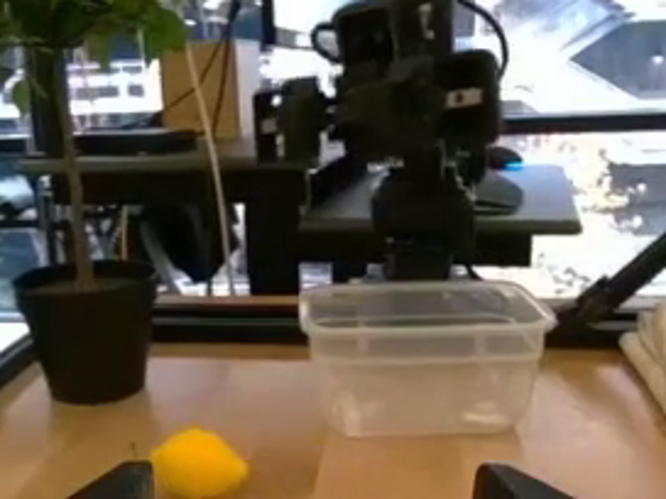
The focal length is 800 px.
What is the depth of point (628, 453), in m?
0.521
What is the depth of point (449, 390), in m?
0.539
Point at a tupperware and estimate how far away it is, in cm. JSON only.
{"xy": [422, 353], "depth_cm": 52.5}
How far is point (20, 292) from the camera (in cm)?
64.1
